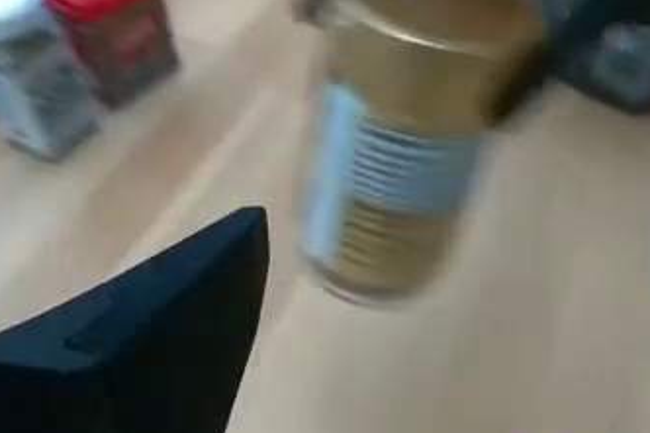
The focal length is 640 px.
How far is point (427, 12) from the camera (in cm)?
16.4
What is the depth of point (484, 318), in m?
0.342
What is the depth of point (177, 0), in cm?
51.9
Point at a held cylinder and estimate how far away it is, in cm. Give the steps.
Pixel: (404, 124)
Endpoints: (320, 94), (479, 159)
Apparent span = sqrt((479 - 320)^2 + (159 - 94)^2) = 172 px
Actual span ≈ 4.8 cm
Depth = focal length * actual span / apparent span = 640 * 4.8 / 172 = 17.9 cm
